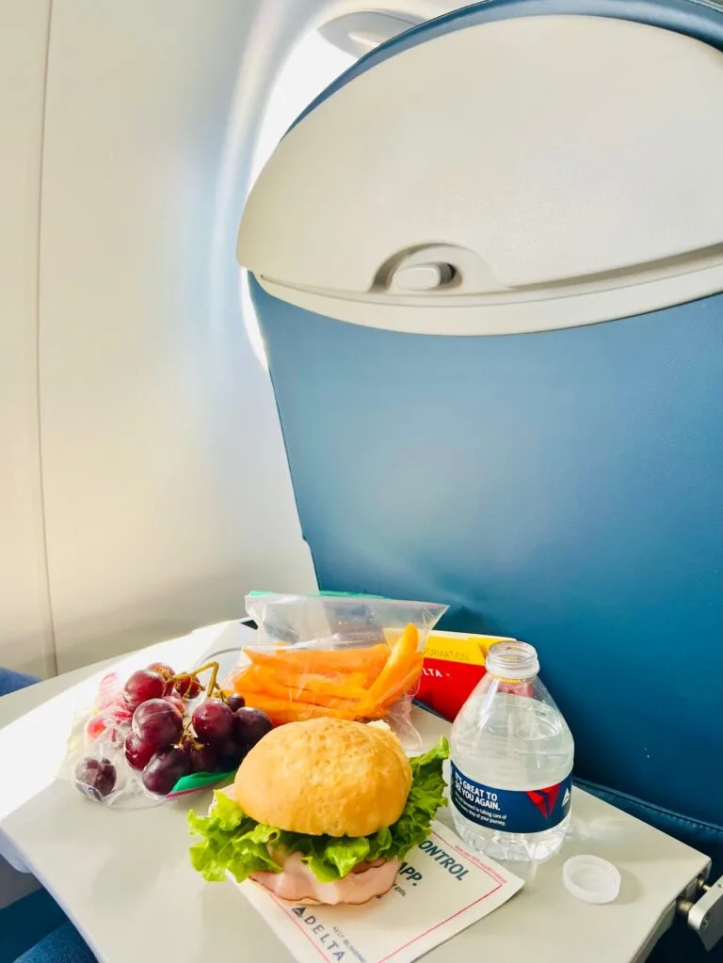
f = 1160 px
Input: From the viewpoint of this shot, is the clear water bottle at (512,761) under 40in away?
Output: yes
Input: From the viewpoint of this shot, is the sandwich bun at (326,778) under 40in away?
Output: yes
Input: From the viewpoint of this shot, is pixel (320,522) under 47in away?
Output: yes
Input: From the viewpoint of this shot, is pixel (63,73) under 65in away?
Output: yes
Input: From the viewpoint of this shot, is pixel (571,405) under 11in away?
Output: no
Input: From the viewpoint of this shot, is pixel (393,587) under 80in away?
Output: yes
